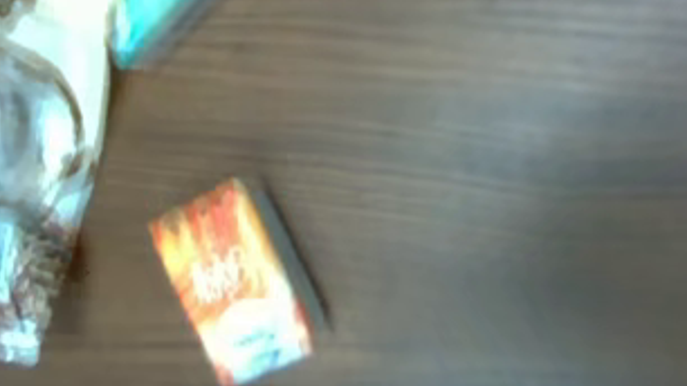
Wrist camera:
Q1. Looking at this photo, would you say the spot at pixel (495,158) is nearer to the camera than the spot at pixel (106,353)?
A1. Yes

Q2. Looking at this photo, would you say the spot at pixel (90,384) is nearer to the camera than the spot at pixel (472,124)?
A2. No

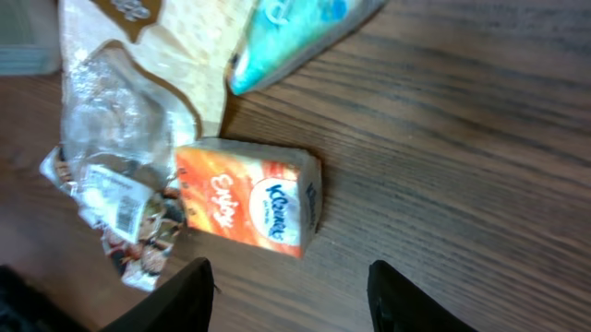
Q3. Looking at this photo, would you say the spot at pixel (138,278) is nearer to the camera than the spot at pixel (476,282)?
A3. No

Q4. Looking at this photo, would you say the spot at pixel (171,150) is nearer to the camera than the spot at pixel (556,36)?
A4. No

